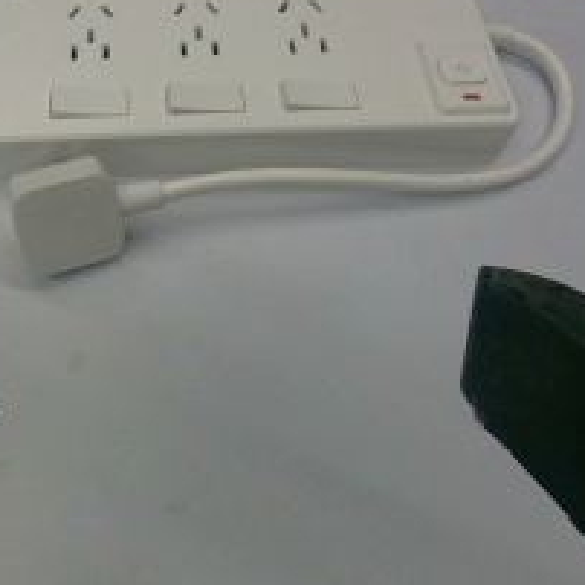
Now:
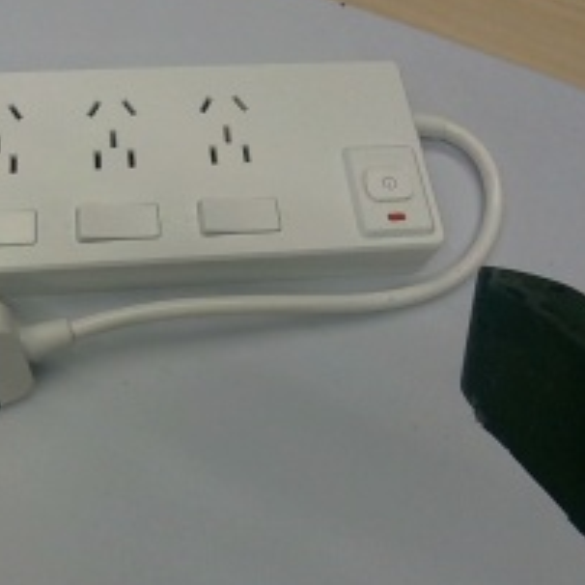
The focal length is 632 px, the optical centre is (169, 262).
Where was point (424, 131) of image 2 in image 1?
[493, 37]
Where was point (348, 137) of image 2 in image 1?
[421, 33]
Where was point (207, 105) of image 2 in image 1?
[284, 7]
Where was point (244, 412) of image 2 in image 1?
[327, 279]
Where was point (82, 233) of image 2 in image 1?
[172, 105]
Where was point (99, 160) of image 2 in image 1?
[186, 49]
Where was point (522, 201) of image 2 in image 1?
out of view
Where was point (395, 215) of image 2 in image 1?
[470, 95]
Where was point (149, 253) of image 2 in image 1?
[235, 124]
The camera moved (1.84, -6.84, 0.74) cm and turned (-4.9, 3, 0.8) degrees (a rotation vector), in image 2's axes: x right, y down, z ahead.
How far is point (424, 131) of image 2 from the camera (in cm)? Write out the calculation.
In image 1: (493, 37)
Lens distortion: small
With the camera's turn undone = (493, 37) rotated by (4.9, -3, -0.8) degrees = (459, -24)
Shift in y = -24 - 131 = -155 px
Pixels from centre = -24 - 262 = -286 px
Depth = (focal length * move down - pixels from centre * move ahead) / shift = (632 * (-6.84) - (-286) * 0.74) / (-155) = (-4322.88 - (-211.64)) / (-155) = -4111.24 / (-155) = 26.5 cm
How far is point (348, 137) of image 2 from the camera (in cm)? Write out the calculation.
In image 1: (421, 33)
Lens distortion: small
With the camera's turn undone = (421, 33) rotated by (4.9, -3, -0.8) degrees = (388, -28)
Shift in y = -28 - 137 = -165 px
Pixels from centre = -28 - 262 = -290 px
Depth = (focal length * move down - pixels from centre * move ahead) / shift = (632 * (-6.84) - (-290) * 0.74) / (-165) = (-4322.88 - (-214.6)) / (-165) = -4108.28 / (-165) = 24.9 cm
